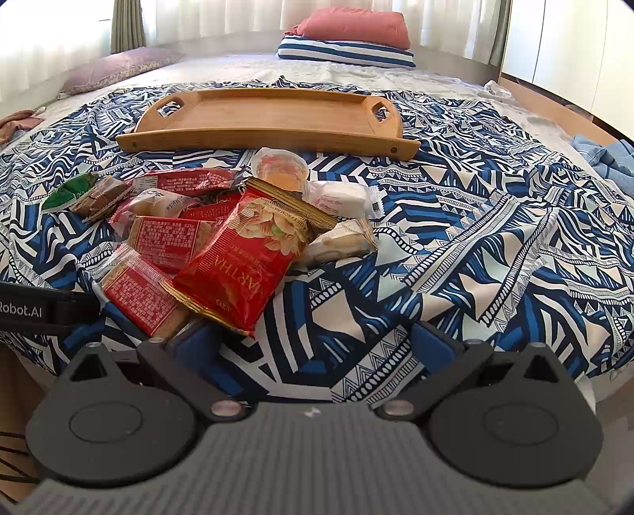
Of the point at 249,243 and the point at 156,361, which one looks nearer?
the point at 156,361

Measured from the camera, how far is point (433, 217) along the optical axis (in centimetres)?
22.7

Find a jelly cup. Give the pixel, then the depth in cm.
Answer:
(281, 168), 22.4 cm

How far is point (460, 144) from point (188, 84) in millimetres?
689

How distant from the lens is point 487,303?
155mm

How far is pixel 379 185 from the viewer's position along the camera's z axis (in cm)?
26.7

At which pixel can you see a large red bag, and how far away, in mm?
(242, 262), 142 mm

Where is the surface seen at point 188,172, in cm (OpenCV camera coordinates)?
(-10.4, -6.6, 22.4)

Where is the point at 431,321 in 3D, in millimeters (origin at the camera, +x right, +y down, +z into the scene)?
(65, 38, 151)

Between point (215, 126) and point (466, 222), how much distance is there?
1.082 feet

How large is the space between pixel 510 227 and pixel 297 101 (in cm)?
40.2

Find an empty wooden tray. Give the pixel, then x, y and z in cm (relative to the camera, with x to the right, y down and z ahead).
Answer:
(270,115), at (-6.5, -20.3, 40.2)

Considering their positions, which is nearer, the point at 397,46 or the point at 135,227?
the point at 135,227

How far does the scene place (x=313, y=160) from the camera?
306 mm

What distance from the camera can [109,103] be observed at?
0.59 meters

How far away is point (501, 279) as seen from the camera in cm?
16.9

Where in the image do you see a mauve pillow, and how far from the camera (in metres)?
[119, 67], 0.997 metres

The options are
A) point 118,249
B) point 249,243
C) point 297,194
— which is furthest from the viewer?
point 297,194

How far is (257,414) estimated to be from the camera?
0.05 metres

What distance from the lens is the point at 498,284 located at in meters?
0.16

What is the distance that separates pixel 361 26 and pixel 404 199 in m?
1.31
